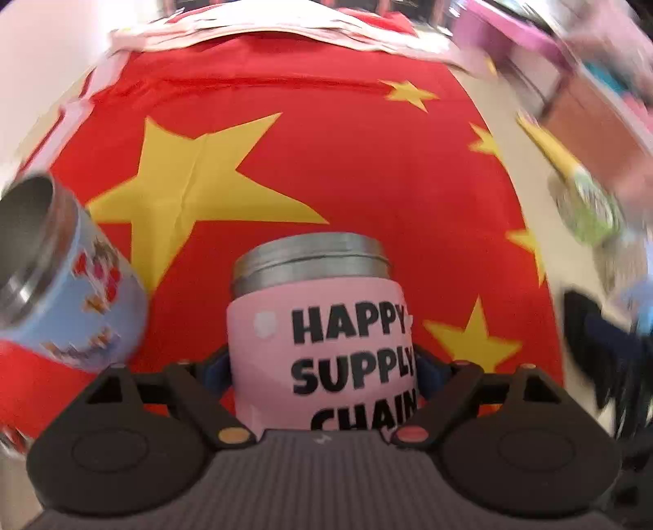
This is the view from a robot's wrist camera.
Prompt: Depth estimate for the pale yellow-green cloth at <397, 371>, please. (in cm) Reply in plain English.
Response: I can't tell, because I don't see any pale yellow-green cloth.

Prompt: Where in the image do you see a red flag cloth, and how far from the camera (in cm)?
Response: <347, 171>, 25.9cm

